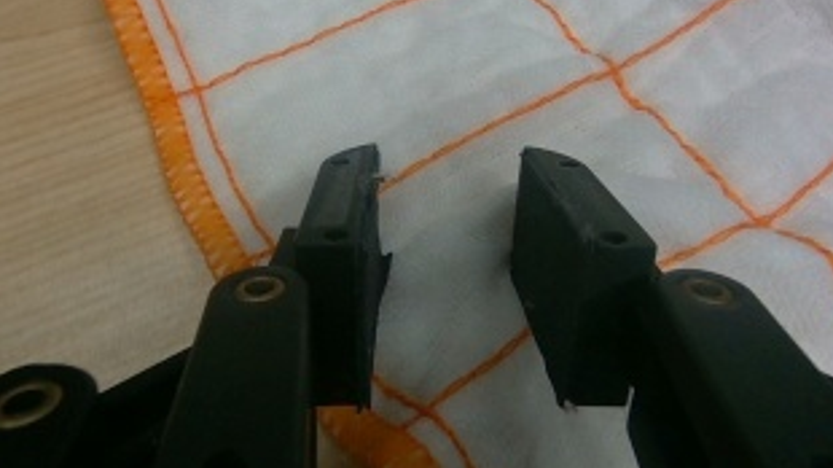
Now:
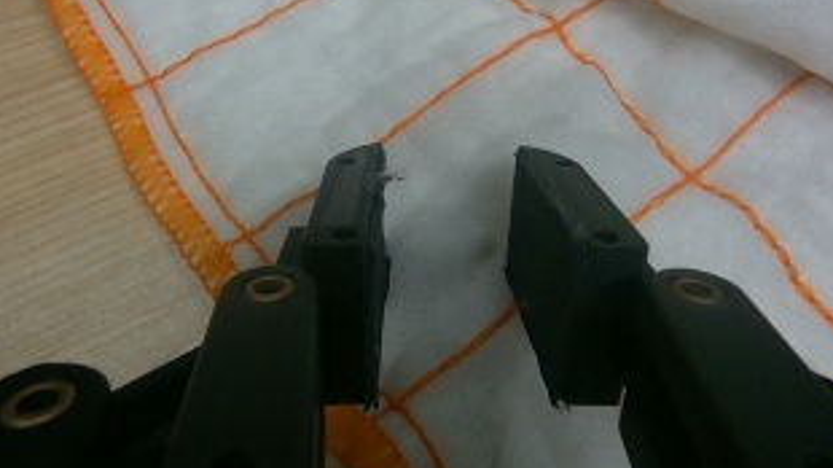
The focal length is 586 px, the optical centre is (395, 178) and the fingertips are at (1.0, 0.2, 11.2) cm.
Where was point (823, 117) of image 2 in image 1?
out of view
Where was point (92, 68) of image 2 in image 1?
[141, 68]
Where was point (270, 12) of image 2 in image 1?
[322, 31]
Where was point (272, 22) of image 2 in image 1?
[324, 42]
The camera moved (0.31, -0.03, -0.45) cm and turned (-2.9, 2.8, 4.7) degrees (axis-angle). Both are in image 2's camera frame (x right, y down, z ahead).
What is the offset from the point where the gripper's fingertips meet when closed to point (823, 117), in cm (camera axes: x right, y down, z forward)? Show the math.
Match in image 1: out of view, so can't triangulate
Depth by eye ≈ 12.6 cm
Right of the camera = (x - centre x) × depth / focal length = (823 - 395) × 12.6 / 586 = 9.2 cm
Down from the camera = (y - centre y) × depth / focal length = (117 - 178) × 12.6 / 586 = -1.3 cm
From the fingertips = (right, down, depth) - fingertips = (9.2, -1.3, 12.6) - (1.0, 0.2, 11.2) = (8.2, -1.5, 1.4) cm
Between the fingers? no
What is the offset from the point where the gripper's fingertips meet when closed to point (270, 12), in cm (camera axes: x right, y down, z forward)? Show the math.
Match in image 1: (322, 31)
Lens distortion: small
Corrected for the turn = (322, 31) rotated by (2.9, -2.8, -4.7) degrees = (278, 6)
Parallax in x = 278 - 270 = 8 px, too small to triangulate
Depth by eye ≈ 14.0 cm
Right of the camera = (x - centre x) × depth / focal length = (270 - 395) × 14.0 / 586 = -3.0 cm
Down from the camera = (y - centre y) × depth / focal length = (12 - 178) × 14.0 / 586 = -4.0 cm
From the fingertips = (right, down, depth) - fingertips = (-3.0, -4.0, 14.0) - (1.0, 0.2, 11.2) = (-4.0, -4.2, 2.8) cm
Between the fingers? no
